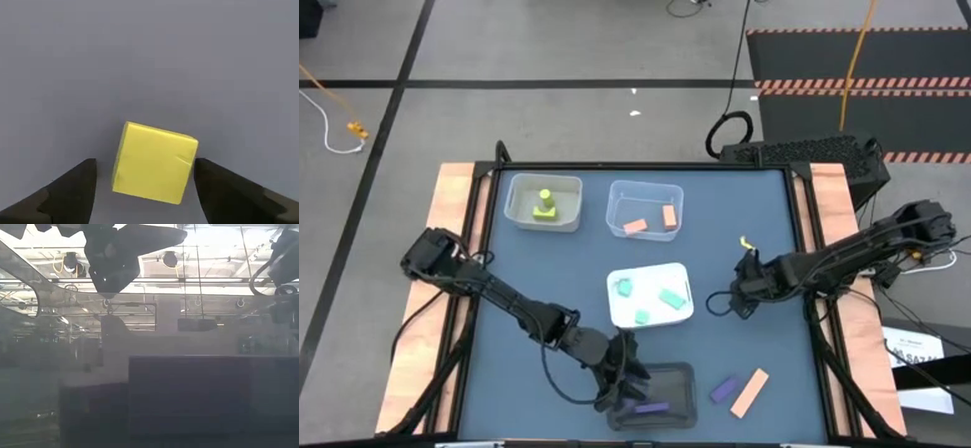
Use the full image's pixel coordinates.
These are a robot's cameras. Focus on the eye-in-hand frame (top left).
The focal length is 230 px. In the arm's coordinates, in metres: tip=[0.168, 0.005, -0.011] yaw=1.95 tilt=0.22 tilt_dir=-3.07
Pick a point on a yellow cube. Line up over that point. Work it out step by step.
Yellow cube: at (153, 162)
Going straight down, the gripper lands at: (144, 167)
Gap right in the picture: about -0.001 m
Gap up in the picture: about 0.009 m
Picture right, in the arm's axes = (cos(yaw), sin(yaw)) = (cos(1.95), sin(1.95)) = (-0.370, 0.929)
Picture up, in the arm's axes = (-sin(yaw), cos(yaw)) = (-0.929, -0.370)
Move = gap right * picture right + gap up * picture up = -0.001 * (-0.370, 0.929) + 0.009 * (-0.929, -0.370) = (-0.008, -0.004) m
New position = tip + move = (0.168, 0.005) + (-0.008, -0.004) = (0.160, 0.001) m
Length of the move = sqrt((-0.008)^2 + (-0.004)^2) = 0.009 m
Lined up before moving (within 0.02 m)? 0.009 < 0.02, so yes
